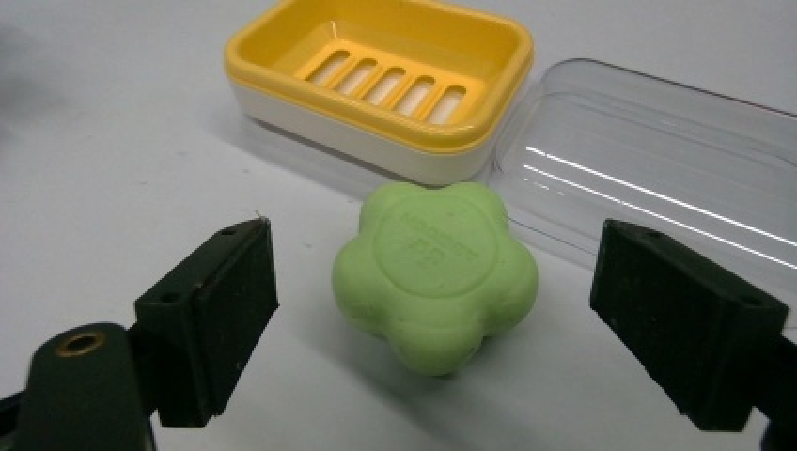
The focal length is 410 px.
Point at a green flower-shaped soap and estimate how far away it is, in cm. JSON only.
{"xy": [435, 273], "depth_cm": 12.0}
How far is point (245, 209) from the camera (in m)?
0.177
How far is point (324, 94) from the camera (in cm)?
16.5
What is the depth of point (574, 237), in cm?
16.6
